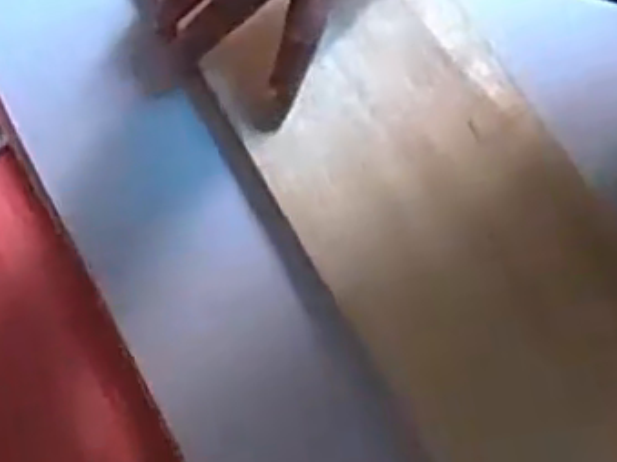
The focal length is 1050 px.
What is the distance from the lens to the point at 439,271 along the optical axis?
24.09 inches

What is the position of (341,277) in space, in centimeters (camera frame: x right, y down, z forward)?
(1.7, 2.6, 60.2)

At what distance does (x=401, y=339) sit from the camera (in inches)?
23.71

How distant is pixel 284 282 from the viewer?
0.59 m

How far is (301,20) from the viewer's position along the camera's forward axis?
572 millimetres

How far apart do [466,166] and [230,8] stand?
0.532 feet

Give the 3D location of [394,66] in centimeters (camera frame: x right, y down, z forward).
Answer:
(4.8, -9.5, 61.3)

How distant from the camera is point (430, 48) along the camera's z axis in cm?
61.9

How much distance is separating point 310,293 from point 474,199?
109 millimetres

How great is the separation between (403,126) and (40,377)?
25.0cm

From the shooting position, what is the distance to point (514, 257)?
2.035 feet

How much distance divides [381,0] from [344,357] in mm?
208

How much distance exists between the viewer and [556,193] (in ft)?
2.06

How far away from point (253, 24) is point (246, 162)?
0.255 ft

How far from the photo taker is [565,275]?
62.3 cm

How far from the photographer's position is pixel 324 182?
0.60 m

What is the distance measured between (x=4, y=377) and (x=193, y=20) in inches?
9.04

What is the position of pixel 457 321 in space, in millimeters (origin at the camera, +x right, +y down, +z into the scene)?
(82, 50, 609)
